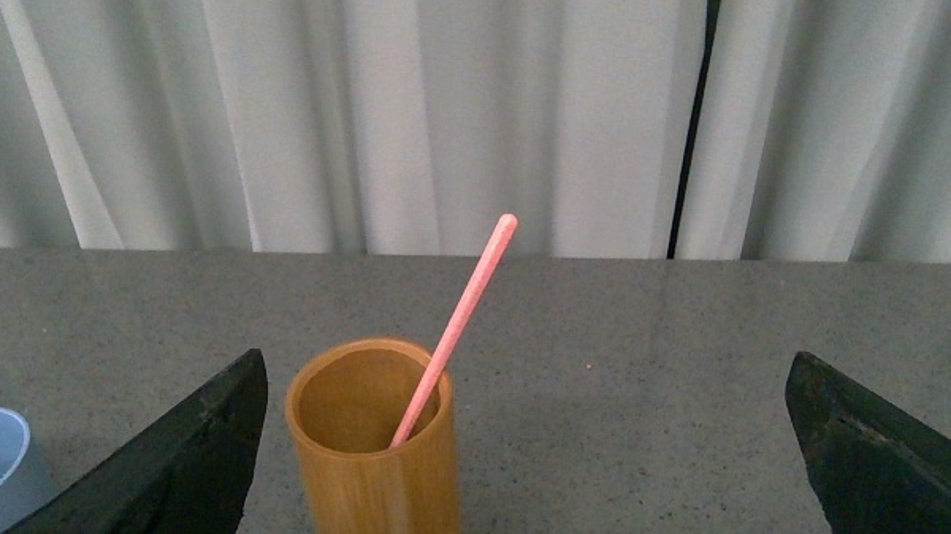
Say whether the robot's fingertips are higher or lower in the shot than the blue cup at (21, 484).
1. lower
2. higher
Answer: 2
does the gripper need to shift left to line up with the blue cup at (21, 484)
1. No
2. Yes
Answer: 2
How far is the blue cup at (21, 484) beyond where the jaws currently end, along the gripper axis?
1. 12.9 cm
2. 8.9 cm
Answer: 1
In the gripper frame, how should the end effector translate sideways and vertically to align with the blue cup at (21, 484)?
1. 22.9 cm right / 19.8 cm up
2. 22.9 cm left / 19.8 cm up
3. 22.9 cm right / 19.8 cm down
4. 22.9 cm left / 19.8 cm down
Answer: 4
